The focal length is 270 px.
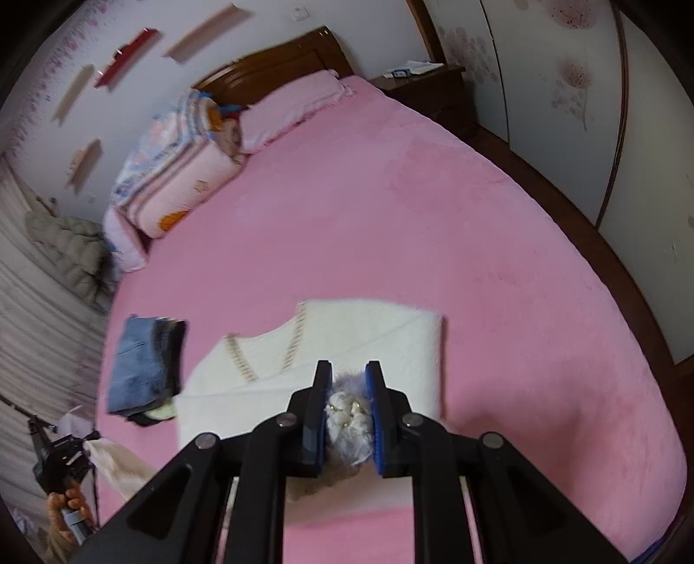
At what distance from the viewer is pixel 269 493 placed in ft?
0.158

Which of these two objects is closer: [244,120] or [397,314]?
[397,314]

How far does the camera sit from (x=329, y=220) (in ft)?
1.904

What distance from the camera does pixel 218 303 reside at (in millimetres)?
615

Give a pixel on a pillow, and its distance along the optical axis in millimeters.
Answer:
[291,104], 1027 millimeters

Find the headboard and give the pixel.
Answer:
[282,57]

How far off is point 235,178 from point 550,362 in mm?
1245

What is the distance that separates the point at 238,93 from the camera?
1090 mm

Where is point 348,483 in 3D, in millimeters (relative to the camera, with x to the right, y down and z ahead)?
(1, 247, 287)

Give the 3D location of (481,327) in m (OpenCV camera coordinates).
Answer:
(0.182, 0.042, 0.326)

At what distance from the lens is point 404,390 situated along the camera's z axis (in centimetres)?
31.3

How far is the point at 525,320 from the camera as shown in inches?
11.83

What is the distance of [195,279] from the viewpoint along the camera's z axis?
0.734 m

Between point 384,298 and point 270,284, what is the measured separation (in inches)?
10.64

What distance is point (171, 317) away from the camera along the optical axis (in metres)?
0.701

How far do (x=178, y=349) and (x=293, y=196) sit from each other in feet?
1.743

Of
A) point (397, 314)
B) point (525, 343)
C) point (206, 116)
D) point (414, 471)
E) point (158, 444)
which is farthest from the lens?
point (206, 116)

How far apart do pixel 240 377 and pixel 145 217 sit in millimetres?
1121

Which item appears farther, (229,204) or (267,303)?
(229,204)
